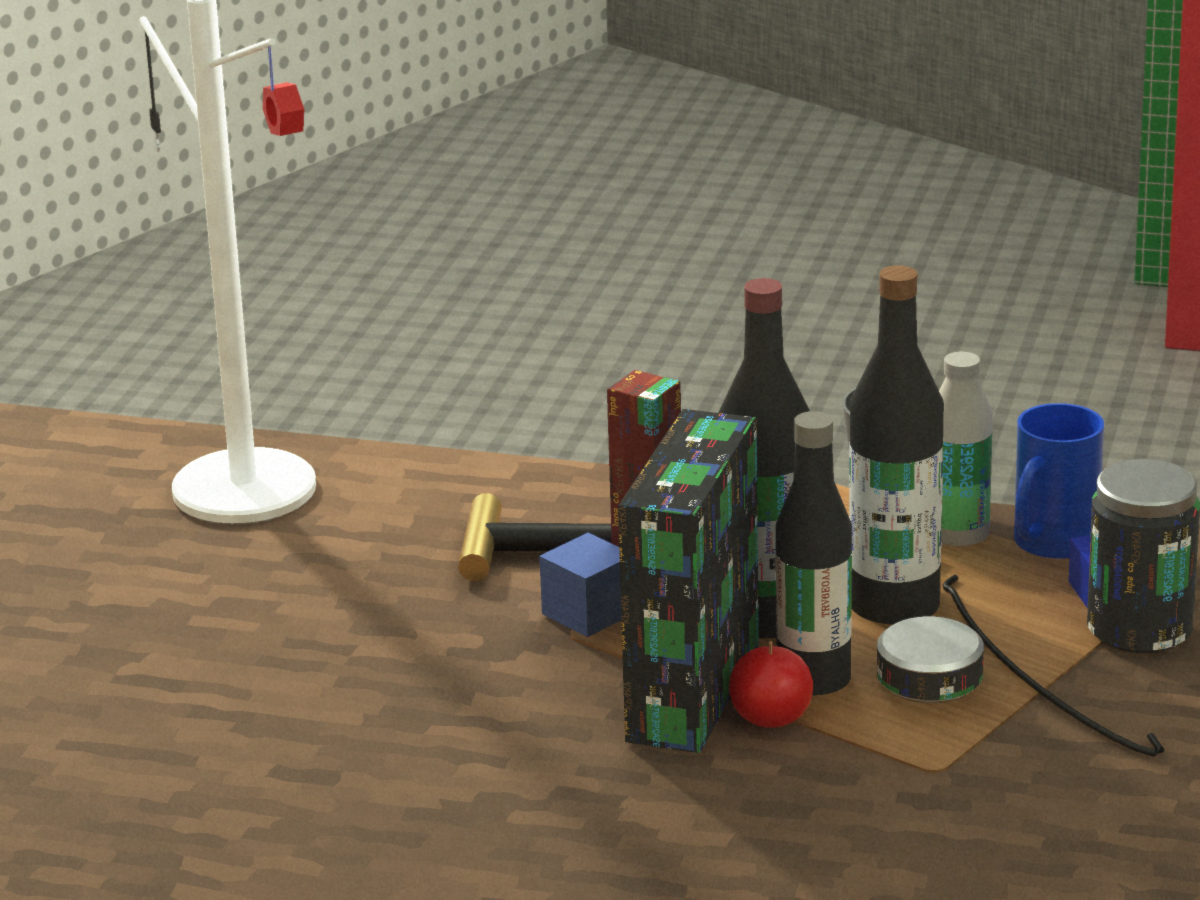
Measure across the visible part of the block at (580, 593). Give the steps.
Physical span ≈ 8.3 cm
Edge pixels: (578, 537), (582, 634)
Apparent span = √((582 − 578)² + (634 − 537)²) = 97 px
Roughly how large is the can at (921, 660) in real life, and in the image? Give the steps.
Physical span ≈ 8.4 cm
Edge pixels: (877, 660), (983, 660)
Apparent span = 983 − 877 = 106 px
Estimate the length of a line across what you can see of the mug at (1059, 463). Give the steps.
Physical span ≈ 13.3 cm
Edge pixels: (1056, 557), (1061, 403)
Apparent span = √((1061 − 1056)² + (557 − 403)²) = 154 px
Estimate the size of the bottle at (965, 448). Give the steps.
Physical span ≈ 17.2 cm
Edge pixels: (965, 352), (967, 545)
Apparent span = √((967 − 965)² + (545 − 352)²) = 193 px
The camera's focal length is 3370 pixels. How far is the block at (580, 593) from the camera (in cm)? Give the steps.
Distance = focal length × physical span ÷ apparent span = 3370 × 8.3 ÷ 97 = 288.4 cm
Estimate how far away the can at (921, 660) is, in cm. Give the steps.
Distance = focal length × physical span ÷ apparent span = 3370 × 8.4 ÷ 106 = 267.1 cm
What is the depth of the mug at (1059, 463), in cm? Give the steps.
Distance = focal length × physical span ÷ apparent span = 3370 × 13.3 ÷ 154 = 291.0 cm
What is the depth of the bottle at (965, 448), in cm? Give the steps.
Distance = focal length × physical span ÷ apparent span = 3370 × 17.2 ÷ 193 = 300.3 cm
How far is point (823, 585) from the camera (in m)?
2.642
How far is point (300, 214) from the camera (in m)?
5.923
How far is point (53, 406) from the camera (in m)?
5.268
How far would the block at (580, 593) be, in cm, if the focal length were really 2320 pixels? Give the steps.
Distance = focal length × physical span ÷ apparent span = 2320 × 8.3 ÷ 97 = 198.5 cm
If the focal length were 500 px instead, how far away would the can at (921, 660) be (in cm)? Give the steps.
Distance = focal length × physical span ÷ apparent span = 500 × 8.4 ÷ 106 = 39.6 cm
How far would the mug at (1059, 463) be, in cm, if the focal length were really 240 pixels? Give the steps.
Distance = focal length × physical span ÷ apparent span = 240 × 13.3 ÷ 154 = 20.7 cm
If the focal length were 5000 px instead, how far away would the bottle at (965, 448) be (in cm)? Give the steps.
Distance = focal length × physical span ÷ apparent span = 5000 × 17.2 ÷ 193 = 445.6 cm
